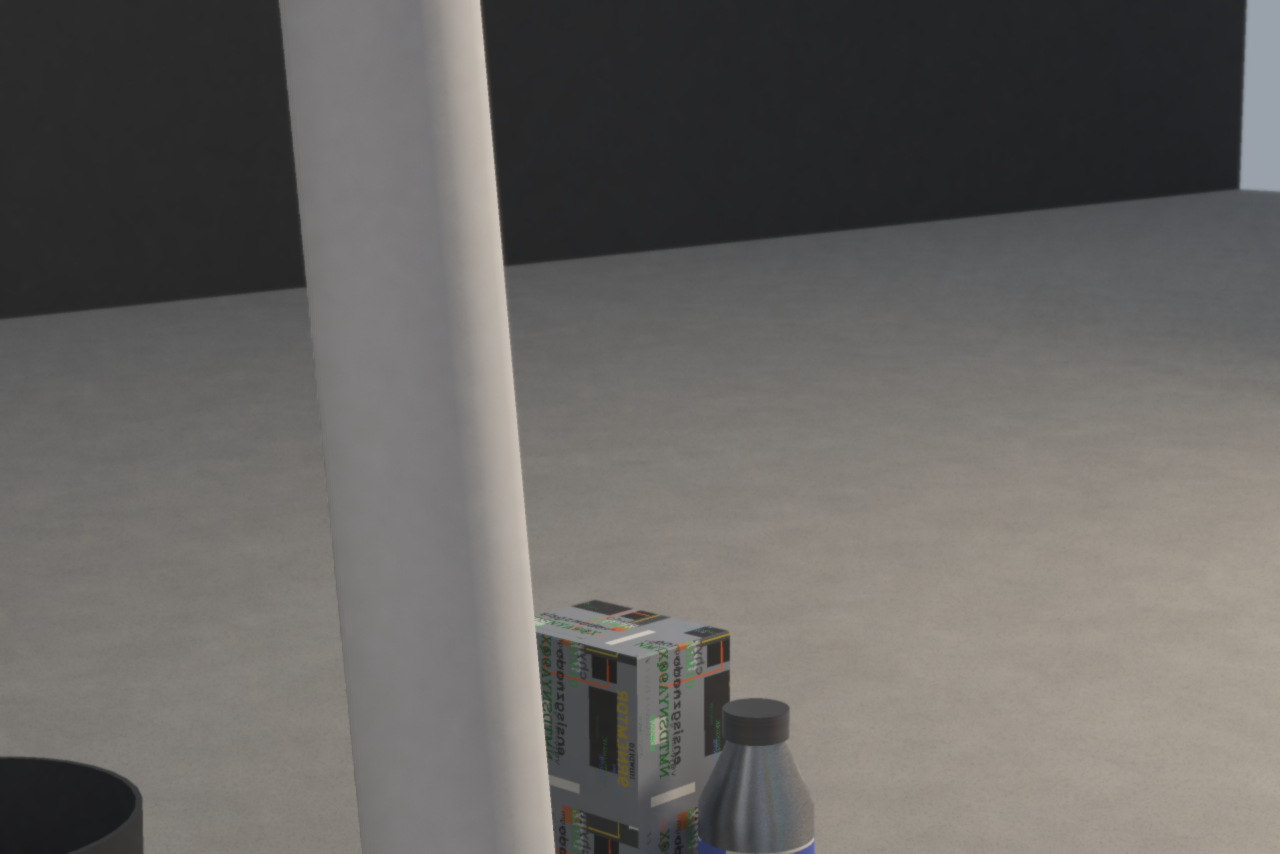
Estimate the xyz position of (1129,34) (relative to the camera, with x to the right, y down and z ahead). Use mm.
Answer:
(1109, -889, 5321)

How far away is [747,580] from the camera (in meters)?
1.882

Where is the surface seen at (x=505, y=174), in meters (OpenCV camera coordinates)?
(-0.236, -0.444, 4.126)

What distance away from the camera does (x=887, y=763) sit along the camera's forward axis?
142.7 centimetres

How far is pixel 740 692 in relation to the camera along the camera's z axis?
1577 millimetres

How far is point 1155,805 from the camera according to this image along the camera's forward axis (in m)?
1.349

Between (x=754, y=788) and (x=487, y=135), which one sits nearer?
(x=487, y=135)

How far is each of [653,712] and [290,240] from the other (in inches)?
113.23

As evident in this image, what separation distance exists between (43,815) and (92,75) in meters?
2.564

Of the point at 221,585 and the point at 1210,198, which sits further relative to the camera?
the point at 1210,198

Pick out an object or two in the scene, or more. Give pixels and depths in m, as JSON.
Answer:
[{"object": "bottle", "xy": [756, 787], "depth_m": 1.036}]

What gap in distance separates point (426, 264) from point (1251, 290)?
326.6 cm

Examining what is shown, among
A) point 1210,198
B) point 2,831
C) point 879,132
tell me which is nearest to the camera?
point 2,831

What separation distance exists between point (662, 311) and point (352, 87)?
2.909 metres

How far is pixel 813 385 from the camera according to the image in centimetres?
283.6

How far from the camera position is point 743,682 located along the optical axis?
5.248ft

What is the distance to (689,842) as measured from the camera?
107.8 centimetres

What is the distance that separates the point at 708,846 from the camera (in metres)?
1.047
